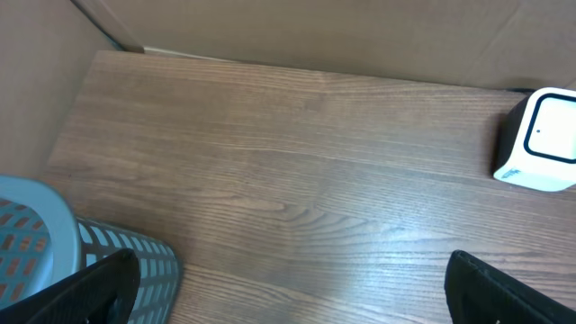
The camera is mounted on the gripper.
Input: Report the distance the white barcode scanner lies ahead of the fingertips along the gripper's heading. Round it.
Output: 29 cm more.
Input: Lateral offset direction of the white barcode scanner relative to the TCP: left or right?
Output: Right for the white barcode scanner.
